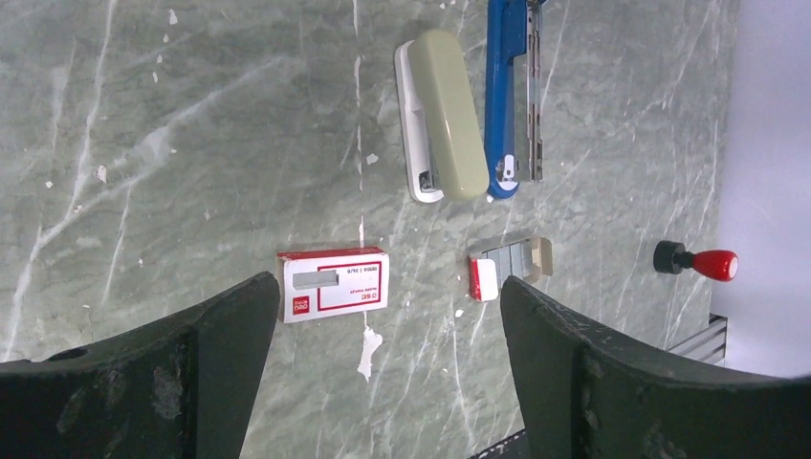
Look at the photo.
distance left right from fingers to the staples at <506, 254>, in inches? Probably 3.5 in right.
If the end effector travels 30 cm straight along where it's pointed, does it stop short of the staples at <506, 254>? No.
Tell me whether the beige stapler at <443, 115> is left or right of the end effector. Right, judging by the image.
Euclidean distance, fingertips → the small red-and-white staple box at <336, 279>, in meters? The fingertips are 0.105 m from the small red-and-white staple box at <336, 279>.
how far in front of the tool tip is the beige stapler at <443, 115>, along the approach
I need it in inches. I'd say 5.0 in.
